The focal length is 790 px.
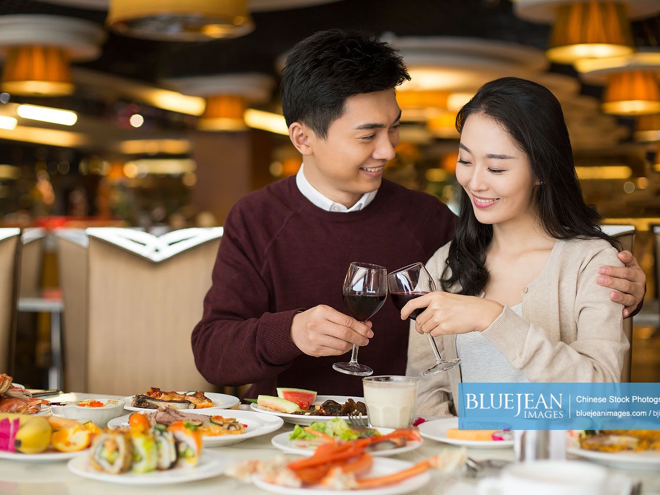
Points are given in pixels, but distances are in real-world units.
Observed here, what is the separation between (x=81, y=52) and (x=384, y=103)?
6.09m

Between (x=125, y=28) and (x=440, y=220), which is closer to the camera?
(x=440, y=220)

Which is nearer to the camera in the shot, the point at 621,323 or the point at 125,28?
the point at 621,323

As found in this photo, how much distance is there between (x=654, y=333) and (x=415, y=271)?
408 centimetres

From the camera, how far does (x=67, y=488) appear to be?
1103mm

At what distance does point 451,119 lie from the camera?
998cm

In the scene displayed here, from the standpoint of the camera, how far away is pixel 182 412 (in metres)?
1.39

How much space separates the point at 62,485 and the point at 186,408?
1.42 ft

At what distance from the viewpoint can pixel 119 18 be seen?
353cm

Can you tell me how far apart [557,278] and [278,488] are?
100 cm

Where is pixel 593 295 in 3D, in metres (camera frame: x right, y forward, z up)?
(0.58, 1.73, -0.10)

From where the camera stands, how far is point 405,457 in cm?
124

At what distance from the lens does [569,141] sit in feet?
6.04

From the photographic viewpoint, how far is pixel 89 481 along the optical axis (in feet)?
3.71

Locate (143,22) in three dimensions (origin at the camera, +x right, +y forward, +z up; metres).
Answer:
(-0.88, 3.76, 1.07)

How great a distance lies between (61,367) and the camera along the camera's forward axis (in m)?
5.09

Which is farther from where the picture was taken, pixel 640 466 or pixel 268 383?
pixel 268 383

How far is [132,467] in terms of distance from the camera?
1.10 metres

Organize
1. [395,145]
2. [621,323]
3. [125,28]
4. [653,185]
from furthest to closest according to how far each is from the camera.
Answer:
[653,185] > [125,28] > [395,145] > [621,323]

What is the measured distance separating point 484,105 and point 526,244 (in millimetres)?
360

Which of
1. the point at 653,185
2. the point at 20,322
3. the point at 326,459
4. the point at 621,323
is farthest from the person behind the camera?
the point at 653,185

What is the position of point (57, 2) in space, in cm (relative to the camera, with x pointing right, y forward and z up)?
(-225, 657, 203)

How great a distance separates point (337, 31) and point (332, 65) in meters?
0.12
